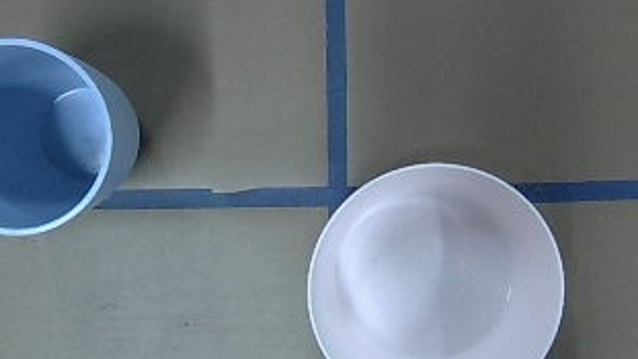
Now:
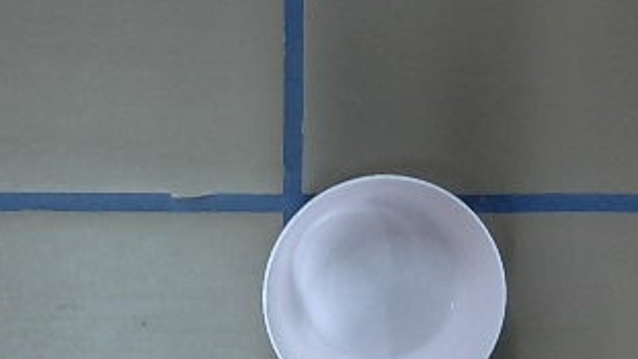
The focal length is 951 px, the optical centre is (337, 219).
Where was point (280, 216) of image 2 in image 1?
[325, 210]
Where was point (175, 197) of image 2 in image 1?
[216, 193]
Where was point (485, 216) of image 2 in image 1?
[541, 206]
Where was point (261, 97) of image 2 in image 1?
[303, 87]
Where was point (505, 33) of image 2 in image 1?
[557, 13]
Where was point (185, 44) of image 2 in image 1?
[224, 34]
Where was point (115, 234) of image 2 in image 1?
[157, 232]
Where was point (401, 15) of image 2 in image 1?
out of view
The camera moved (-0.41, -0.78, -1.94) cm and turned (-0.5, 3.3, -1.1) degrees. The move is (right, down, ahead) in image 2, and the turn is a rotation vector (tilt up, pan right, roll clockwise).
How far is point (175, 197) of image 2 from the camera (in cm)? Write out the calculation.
Same point in image 1: (216, 193)
Lens distortion: small
With the camera's turn undone = (216, 193) rotated by (0.5, -3.3, 1.1) degrees = (160, 182)
Parallax in x = 160 − 175 = -15 px
Pixels from centre = 160 − 337 = -177 px
Depth = (focal length × move right − pixels from centre × move ahead) / parallax = (951 × (-0.41) − (-177) × (-1.94)) / (-15) = (-389.91 − 343.38) / (-15) = -733.29 / (-15) = 48.9 cm
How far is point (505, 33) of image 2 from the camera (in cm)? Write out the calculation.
Same point in image 1: (557, 13)
Lens distortion: small
With the camera's turn undone = (557, 13) rotated by (0.5, -3.3, 1.1) degrees = (504, 10)
Parallax in y = 10 − 33 = -23 px
Pixels from centre = 10 − 219 = -209 px
Depth = (focal length × move down − pixels from centre × move ahead) / parallax = (951 × (-0.78) − (-209) × (-1.94)) / (-23) = (-741.78 − 405.46) / (-23) = -1147.24 / (-23) = 49.9 cm
